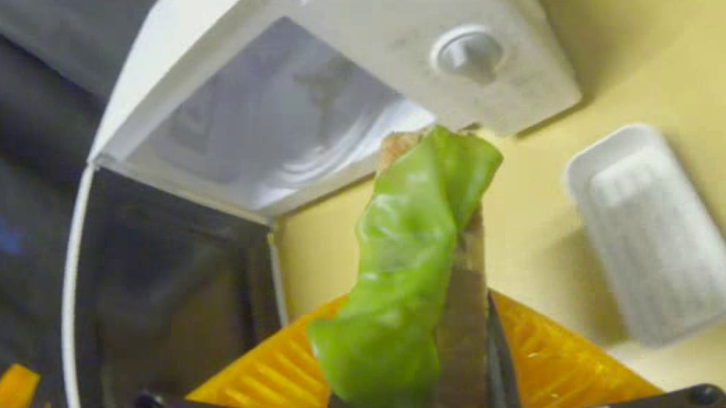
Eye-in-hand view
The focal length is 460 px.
Along the optical axis, what's the offset from the surface at (x=709, y=275) to the surface at (x=269, y=255)?
Approx. 0.338 m
Which one is closer to the lens, the surface at (x=574, y=49) or the surface at (x=91, y=263), in this image?
The surface at (x=574, y=49)
What's the camera depth reading for the surface at (x=577, y=95)?
Approx. 0.292 m
What depth does the camera see the surface at (x=234, y=13) at?
Approx. 0.246 m
